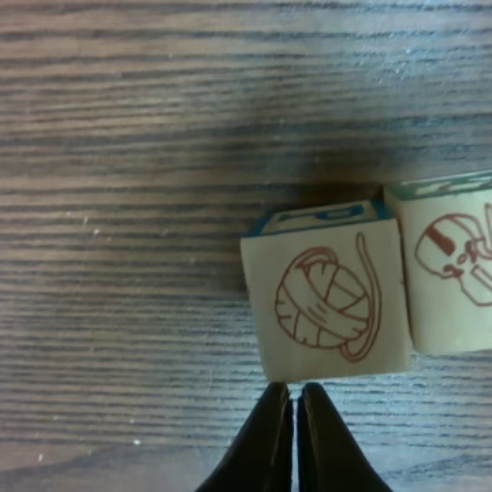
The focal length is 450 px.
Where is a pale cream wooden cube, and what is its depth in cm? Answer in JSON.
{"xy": [321, 258], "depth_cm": 8.0}
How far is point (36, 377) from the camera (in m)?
0.129
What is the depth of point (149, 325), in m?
0.121
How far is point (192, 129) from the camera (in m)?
0.108
